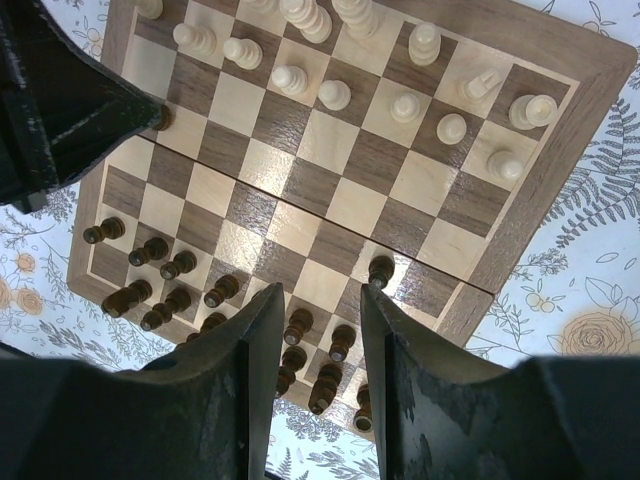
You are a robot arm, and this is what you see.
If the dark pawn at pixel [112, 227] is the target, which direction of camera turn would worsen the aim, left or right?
right
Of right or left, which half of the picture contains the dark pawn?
left
